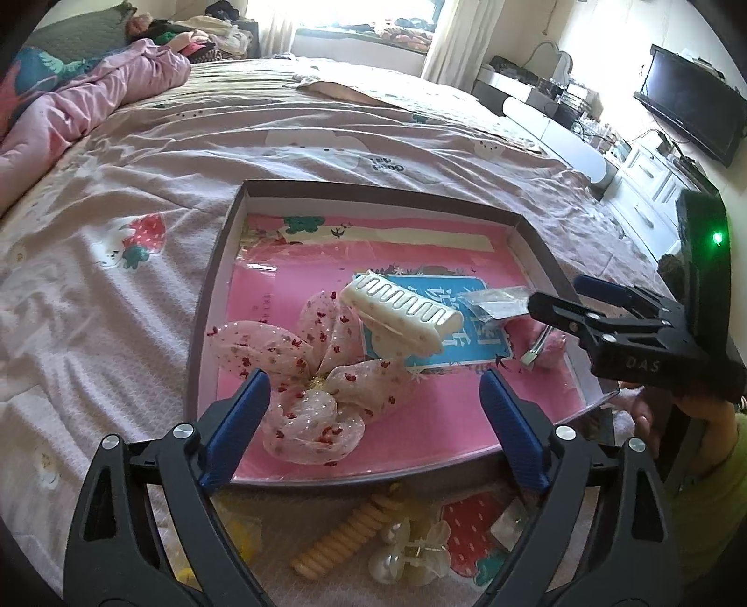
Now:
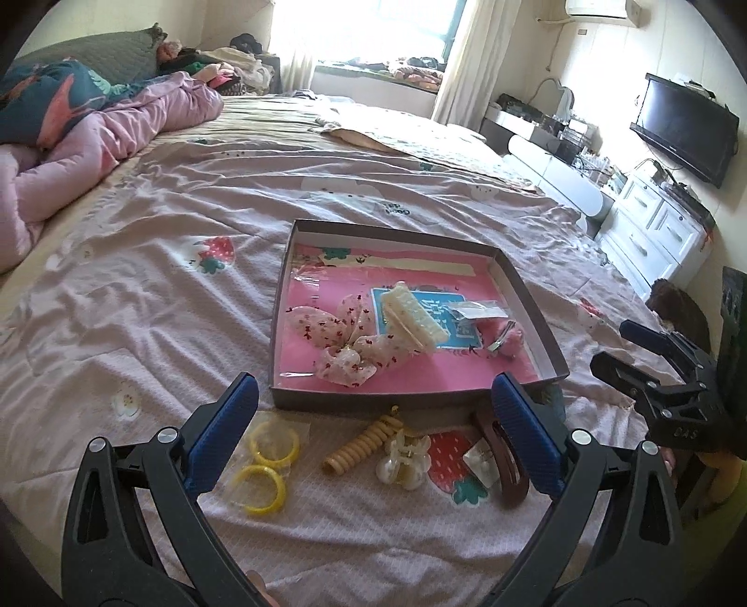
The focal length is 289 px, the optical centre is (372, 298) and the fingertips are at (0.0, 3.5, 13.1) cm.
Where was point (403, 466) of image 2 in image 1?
[409, 567]
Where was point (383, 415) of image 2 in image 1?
[376, 494]
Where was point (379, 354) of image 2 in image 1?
[368, 396]
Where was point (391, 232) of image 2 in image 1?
[378, 192]
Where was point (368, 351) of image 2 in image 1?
[349, 392]
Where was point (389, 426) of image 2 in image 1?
[384, 512]
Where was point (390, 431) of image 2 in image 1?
[386, 518]
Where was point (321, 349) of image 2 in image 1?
[272, 393]
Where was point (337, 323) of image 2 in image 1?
[297, 346]
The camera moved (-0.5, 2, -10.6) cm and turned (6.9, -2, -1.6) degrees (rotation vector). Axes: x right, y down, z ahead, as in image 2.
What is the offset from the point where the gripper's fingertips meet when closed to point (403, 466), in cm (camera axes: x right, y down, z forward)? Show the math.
In image 1: (409, 567)
Lens distortion: too large to triangulate
Depth ≈ 18.2 cm
Right of the camera ≈ 2.2 cm
Down from the camera ≈ 12.2 cm
Offset = (right, down, depth) − fingertips = (2.2, 12.2, 18.2) − (0.0, 3.5, 13.1) = (2.2, 8.7, 5.1) cm
Between the fingers? no
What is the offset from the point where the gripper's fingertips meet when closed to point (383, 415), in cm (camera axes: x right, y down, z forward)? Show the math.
In image 1: (376, 494)
Lens distortion: too large to triangulate
Depth ≈ 21.4 cm
Right of the camera ≈ 0.9 cm
Down from the camera ≈ 9.2 cm
Offset = (right, down, depth) − fingertips = (0.9, 9.2, 21.4) − (0.0, 3.5, 13.1) = (0.9, 5.7, 8.3) cm
Between the fingers? no
